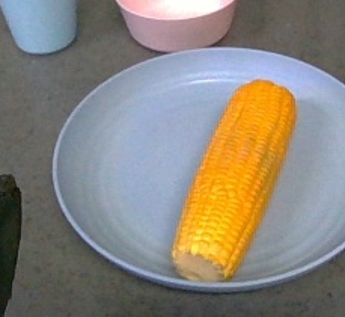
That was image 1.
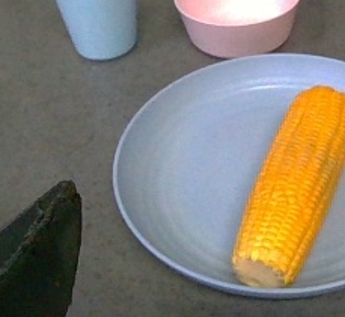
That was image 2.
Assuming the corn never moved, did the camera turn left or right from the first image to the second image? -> Left
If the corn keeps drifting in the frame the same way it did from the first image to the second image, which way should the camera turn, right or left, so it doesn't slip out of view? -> Right
